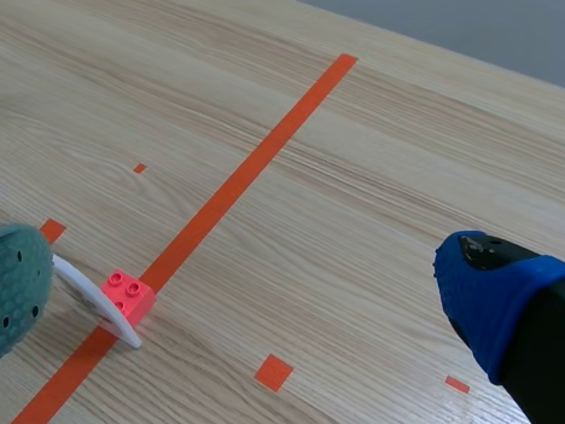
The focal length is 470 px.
In camera coordinates, the spot at pixel 162,34 has a depth of fifty-three centimetres.
The 3D distance between the spot at pixel 462,221 and the spot at pixel 64,100 comes to thirty-nine centimetres.
The spot at pixel 462,221 has a depth from the camera of thirty-eight centimetres.
The distance from the spot at pixel 151,245 to the spot at pixel 232,53 is twenty-five centimetres.
Looking through the camera, the spot at pixel 64,100 is about forty-seven centimetres away.
